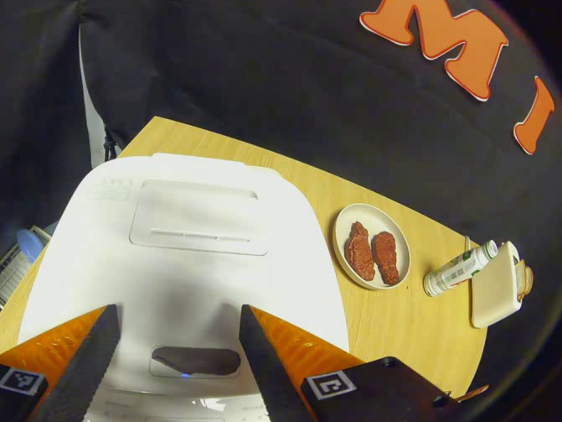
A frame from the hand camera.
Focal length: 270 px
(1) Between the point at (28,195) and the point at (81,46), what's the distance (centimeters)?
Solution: 56.8 centimeters or so.
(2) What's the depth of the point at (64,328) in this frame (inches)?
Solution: I'd say 3.5 inches.
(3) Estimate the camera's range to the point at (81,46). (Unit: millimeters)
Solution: Depth: 472 millimeters.
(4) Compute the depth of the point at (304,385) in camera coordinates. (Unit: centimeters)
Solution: The camera is 7.8 centimeters from the point at (304,385).
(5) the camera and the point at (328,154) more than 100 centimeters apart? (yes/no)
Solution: no
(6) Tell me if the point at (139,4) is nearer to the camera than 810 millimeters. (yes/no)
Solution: yes
